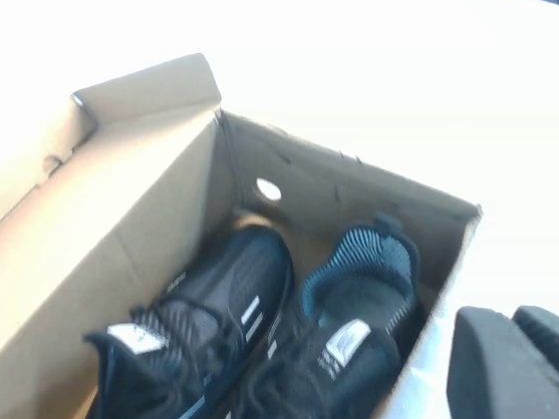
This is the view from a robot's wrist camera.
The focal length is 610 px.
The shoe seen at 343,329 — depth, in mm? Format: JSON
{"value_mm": 395}

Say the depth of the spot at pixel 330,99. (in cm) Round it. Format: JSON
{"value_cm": 65}

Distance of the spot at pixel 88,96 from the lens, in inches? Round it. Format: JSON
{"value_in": 22}

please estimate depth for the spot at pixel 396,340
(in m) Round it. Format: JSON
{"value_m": 0.40}

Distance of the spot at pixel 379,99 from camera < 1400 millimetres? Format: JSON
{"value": true}

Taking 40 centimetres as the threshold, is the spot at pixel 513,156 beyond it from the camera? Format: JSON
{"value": true}

